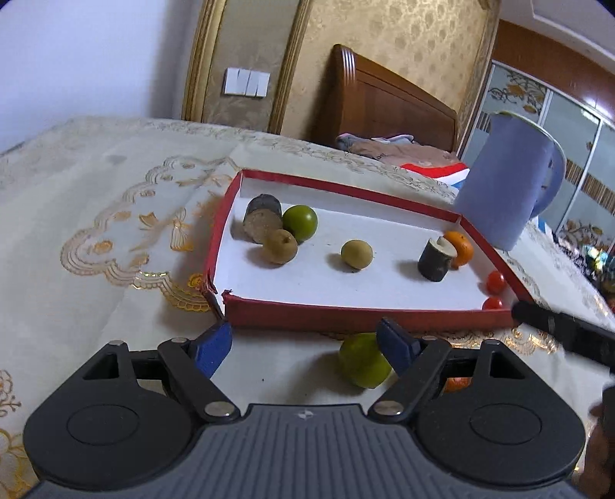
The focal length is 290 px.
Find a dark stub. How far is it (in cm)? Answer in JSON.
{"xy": [261, 218], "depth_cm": 24.1}
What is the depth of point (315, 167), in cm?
48.3
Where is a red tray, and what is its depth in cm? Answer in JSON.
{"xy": [346, 316], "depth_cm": 17.5}
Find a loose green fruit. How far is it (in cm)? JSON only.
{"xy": [361, 361], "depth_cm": 14.9}
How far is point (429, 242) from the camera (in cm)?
27.0
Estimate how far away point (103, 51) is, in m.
0.508
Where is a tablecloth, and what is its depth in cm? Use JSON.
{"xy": [96, 214], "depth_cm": 22.9}
